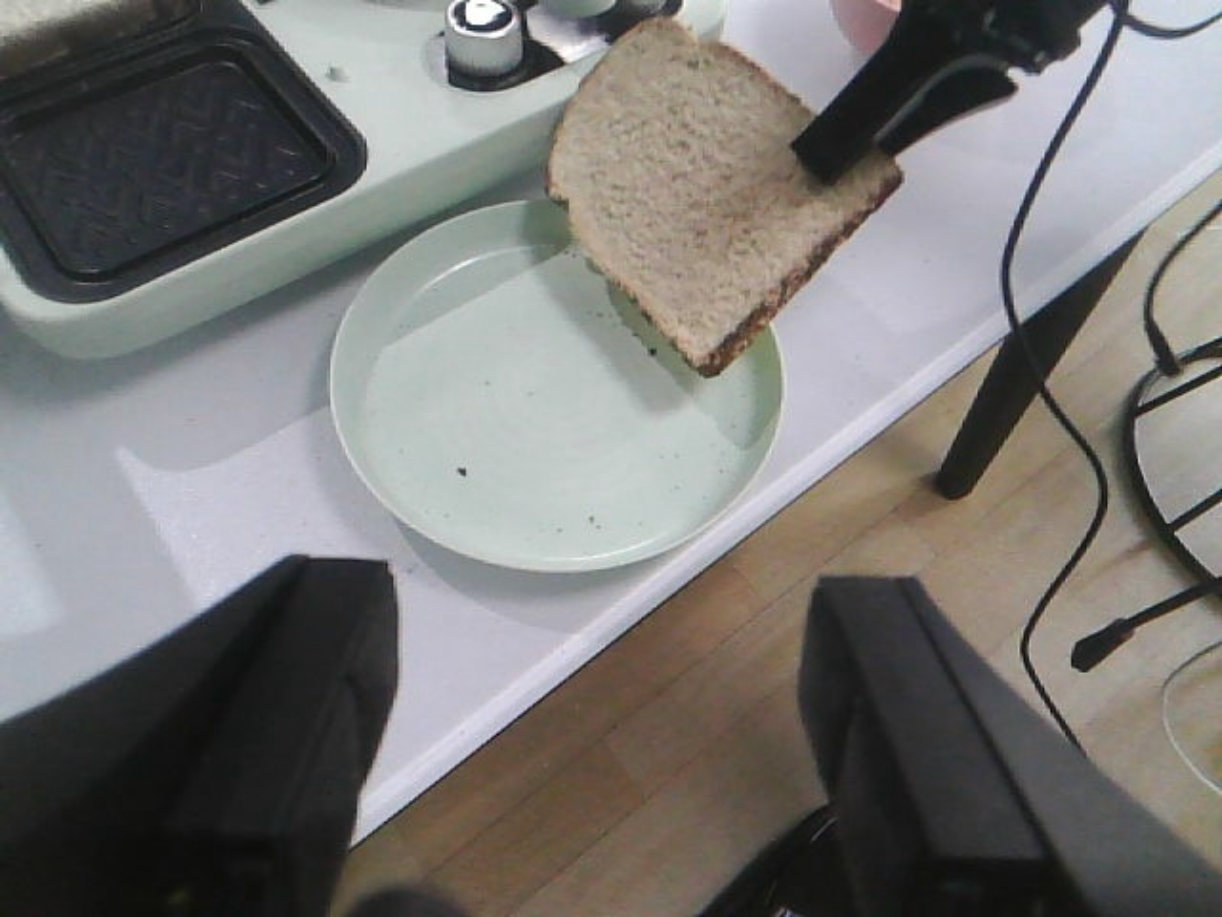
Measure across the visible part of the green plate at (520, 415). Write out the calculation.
True size ≈ 17.9 cm
Edges: (359, 293), (725, 510)
Size in pixels = √((725 - 359)² + (510 - 293)²) = 425 px
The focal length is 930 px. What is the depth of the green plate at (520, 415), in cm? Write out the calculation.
Depth = focal length · true size / size in pixels = 930 · 17.9 / 425 = 39.2 cm
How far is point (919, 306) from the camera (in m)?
0.44
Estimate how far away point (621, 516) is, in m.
0.37
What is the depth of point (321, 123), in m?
0.40
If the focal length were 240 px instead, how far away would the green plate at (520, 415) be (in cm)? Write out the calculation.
Depth = focal length · true size / size in pixels = 240 · 17.9 / 425 = 10.1 cm
